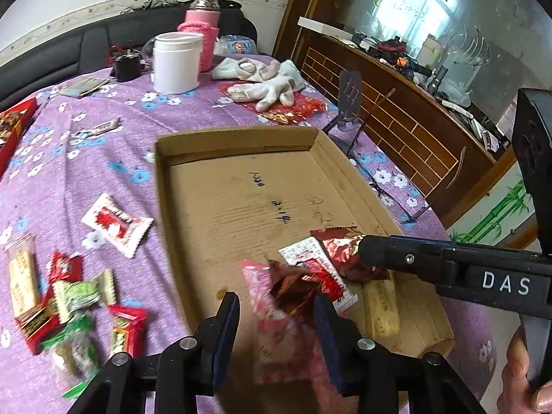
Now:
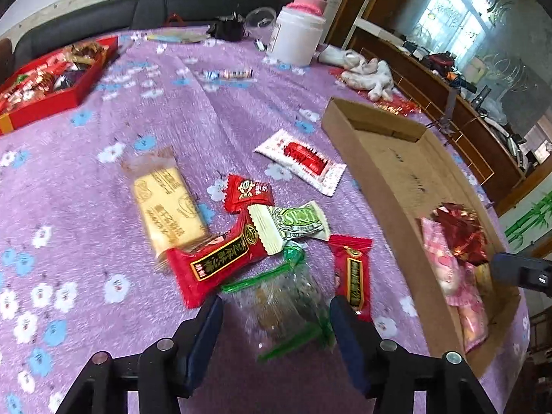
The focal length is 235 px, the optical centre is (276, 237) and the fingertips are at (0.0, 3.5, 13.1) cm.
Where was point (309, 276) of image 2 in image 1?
[81, 343]
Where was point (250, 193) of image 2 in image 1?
[58, 270]
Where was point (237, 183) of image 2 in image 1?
[57, 260]
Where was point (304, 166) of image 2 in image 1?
[110, 231]
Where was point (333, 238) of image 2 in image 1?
[113, 307]
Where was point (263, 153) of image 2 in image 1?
[84, 222]
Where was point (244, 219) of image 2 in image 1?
[48, 295]
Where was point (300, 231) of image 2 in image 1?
[78, 304]
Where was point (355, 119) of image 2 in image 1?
[199, 151]
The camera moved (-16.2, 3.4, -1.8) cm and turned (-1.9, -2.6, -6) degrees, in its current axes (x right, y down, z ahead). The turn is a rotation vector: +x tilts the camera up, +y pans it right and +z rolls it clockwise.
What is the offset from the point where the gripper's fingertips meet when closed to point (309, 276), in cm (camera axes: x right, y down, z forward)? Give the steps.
In image 1: (81, 343)
Lens distortion: too large to triangulate
Depth ~ 13.9 cm
Right of the camera = (x - centre x) * depth / focal length = (309 - 276) * 13.9 / 235 = 2.0 cm
Down from the camera = (y - centre y) * depth / focal length = (276 - 237) * 13.9 / 235 = 2.3 cm
Offset = (right, down, depth) - fingertips = (2.0, 2.3, 13.9) - (0.0, 3.5, 13.1) = (2.0, -1.2, 0.8) cm
Would closing now pinch that exact spot? maybe
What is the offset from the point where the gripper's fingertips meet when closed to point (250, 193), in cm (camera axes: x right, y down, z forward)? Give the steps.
In image 1: (58, 270)
Lens distortion: too large to triangulate
Depth ~ 15.9 cm
Right of the camera = (x - centre x) * depth / focal length = (250 - 276) * 15.9 / 235 = -1.8 cm
Down from the camera = (y - centre y) * depth / focal length = (193 - 237) * 15.9 / 235 = -3.0 cm
Offset = (right, down, depth) - fingertips = (-1.8, -3.0, 15.9) - (0.0, 3.5, 13.1) = (-1.8, -6.5, 2.8) cm
Would closing now pinch that exact spot? no
